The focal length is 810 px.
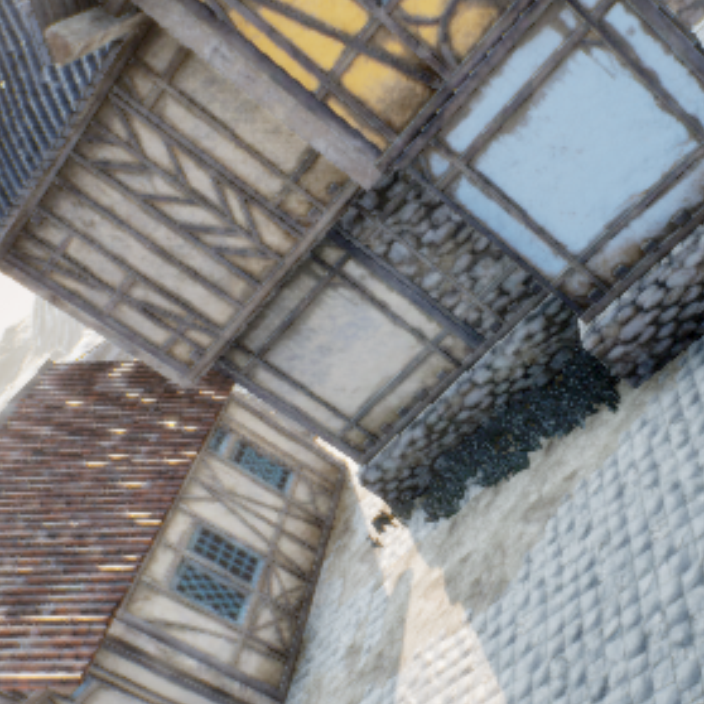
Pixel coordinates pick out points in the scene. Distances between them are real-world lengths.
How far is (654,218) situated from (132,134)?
6293 millimetres

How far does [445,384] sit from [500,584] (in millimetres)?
3502

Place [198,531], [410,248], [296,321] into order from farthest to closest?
[198,531]
[296,321]
[410,248]

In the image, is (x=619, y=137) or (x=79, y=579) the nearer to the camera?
(x=619, y=137)

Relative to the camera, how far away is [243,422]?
16531mm

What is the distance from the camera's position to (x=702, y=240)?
8.44 metres

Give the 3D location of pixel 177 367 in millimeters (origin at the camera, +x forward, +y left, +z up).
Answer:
(12173, 2363, -215)

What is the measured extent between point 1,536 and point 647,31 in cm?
1222

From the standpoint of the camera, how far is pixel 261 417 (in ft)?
55.3

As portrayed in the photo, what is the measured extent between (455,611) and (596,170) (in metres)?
5.71

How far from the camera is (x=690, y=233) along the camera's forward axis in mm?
8611

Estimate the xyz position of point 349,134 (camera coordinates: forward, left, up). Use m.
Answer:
(8.88, -0.03, 2.35)

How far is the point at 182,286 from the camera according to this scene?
11.4 m

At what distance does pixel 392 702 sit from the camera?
10185 mm

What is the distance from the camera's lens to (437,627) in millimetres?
10321

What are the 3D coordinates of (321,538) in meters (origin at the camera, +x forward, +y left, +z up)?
(15.70, 0.46, -3.55)

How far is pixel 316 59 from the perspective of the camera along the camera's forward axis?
28.1ft

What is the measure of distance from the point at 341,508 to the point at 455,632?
257 inches

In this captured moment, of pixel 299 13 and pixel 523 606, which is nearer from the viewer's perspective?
pixel 299 13

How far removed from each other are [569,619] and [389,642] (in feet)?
12.2

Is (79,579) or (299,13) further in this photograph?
(79,579)

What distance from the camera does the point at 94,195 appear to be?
10.9m

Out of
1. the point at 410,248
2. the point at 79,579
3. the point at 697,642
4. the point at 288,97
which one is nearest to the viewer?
the point at 697,642
